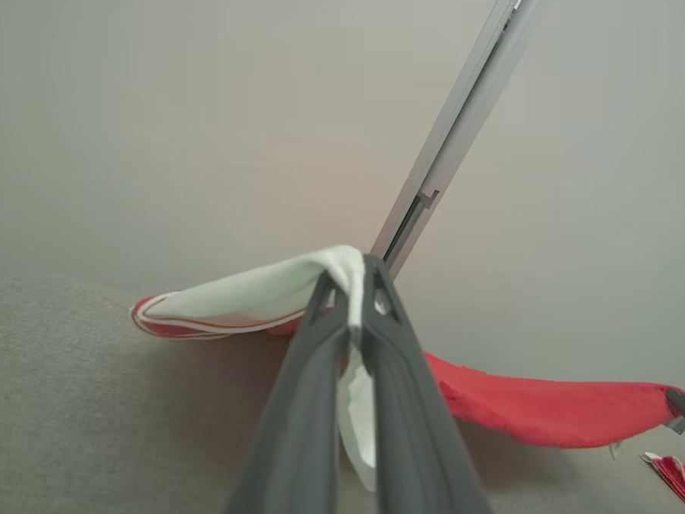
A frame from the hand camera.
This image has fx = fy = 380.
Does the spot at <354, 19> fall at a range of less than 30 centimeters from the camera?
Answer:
no
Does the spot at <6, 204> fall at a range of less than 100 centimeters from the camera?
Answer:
yes
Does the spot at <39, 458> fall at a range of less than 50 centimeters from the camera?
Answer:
yes
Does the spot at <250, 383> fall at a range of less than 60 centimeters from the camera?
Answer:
yes
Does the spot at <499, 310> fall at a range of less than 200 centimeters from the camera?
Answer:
yes
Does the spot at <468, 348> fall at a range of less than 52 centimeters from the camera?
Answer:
no
